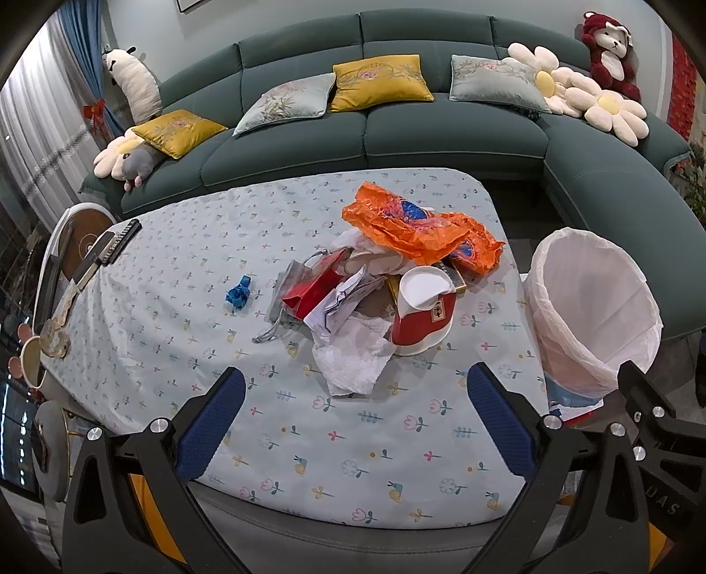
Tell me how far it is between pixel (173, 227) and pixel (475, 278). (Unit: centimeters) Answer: 66.8 centimeters or so.
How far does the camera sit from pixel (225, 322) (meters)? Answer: 0.356 meters, roughly.
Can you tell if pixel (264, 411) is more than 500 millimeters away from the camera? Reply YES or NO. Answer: NO.
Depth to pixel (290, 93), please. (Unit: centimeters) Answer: Its depth is about 92.8 centimeters.
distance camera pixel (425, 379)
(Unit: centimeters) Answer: It's 26.8 centimeters away.
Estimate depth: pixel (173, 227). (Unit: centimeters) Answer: Somewhere near 56.0 centimeters.
